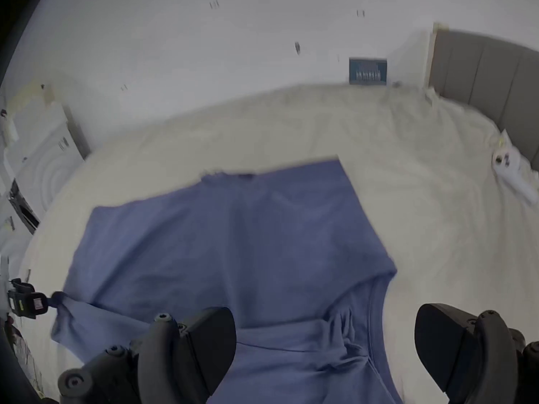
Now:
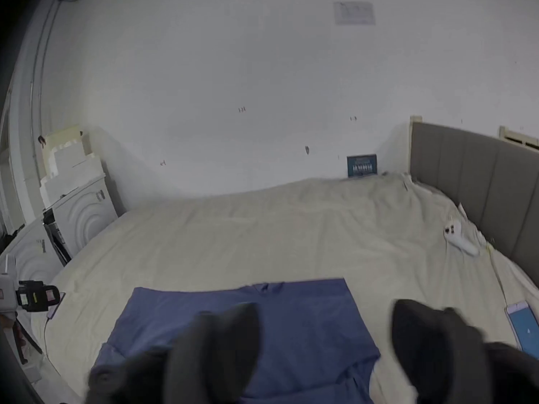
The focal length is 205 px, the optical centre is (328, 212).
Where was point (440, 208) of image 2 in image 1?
[478, 131]
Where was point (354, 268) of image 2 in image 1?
[369, 201]
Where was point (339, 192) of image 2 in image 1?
[339, 96]
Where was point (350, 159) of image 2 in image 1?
[352, 61]
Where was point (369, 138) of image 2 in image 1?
[378, 41]
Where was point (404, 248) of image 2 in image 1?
[445, 175]
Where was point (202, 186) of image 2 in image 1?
[168, 103]
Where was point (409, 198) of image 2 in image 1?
[437, 111]
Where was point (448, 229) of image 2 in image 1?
[500, 159]
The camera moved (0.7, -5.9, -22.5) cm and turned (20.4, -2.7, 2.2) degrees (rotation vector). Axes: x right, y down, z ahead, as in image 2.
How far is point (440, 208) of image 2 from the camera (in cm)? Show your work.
In image 1: (478, 131)
Lens distortion: too large to triangulate
Depth ≈ 67.7 cm
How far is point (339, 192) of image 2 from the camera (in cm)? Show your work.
In image 1: (339, 96)
Lens distortion: too large to triangulate
Depth ≈ 91.7 cm
